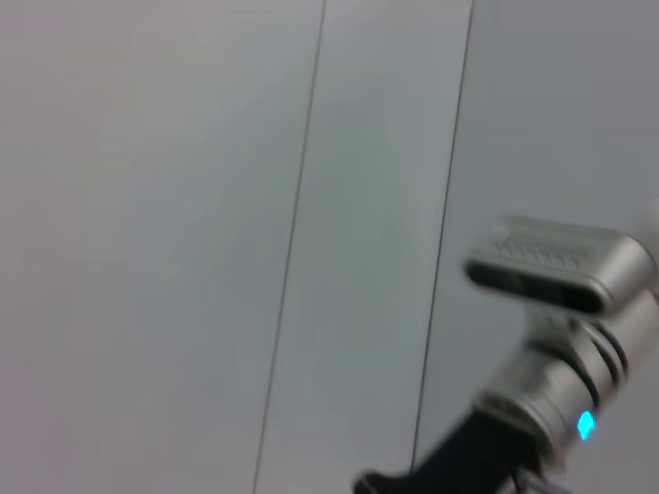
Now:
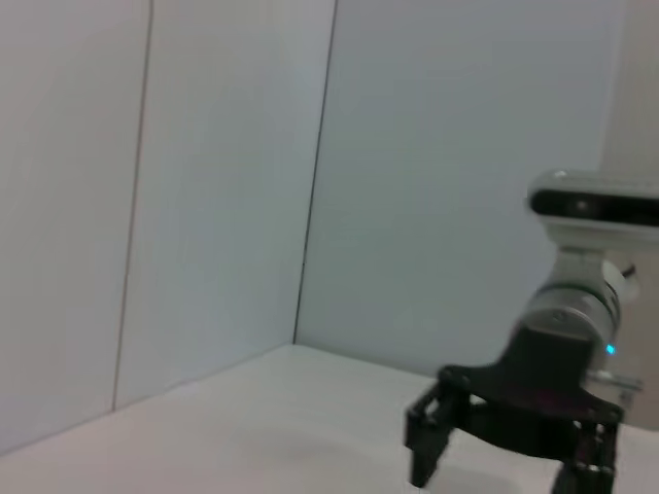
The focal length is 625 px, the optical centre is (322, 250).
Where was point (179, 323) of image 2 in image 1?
[304, 463]
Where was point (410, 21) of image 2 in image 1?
[517, 184]
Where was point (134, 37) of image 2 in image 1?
[282, 218]
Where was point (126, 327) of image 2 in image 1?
[260, 465]
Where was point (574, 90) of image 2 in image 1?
out of view
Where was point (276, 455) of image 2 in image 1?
out of view
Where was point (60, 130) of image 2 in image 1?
[222, 295]
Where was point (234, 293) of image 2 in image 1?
[353, 435]
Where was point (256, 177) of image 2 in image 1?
[375, 325]
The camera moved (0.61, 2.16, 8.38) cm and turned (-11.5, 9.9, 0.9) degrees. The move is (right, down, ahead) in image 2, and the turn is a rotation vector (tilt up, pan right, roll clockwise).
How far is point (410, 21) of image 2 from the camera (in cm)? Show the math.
Match in image 1: (517, 184)
Lens distortion: small
With the camera's turn undone = (517, 184) rotated by (11.5, -9.9, -0.9) degrees = (407, 55)
Disparity in y = 55 − 21 = 34 px
Pixels from centre = 55 − 250 = -195 px
Depth = (focal length × move down − pixels from centre × move ahead) / disparity = (625 × 2.16 − (-195) × 8.38) / 34 = (1350 − (-1634.1)) / 34 = 2984.1 / 34 = 87.8 cm
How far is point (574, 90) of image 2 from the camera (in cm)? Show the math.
Match in image 1: out of view, so can't triangulate
Estimated depth ≈ 81.5 cm
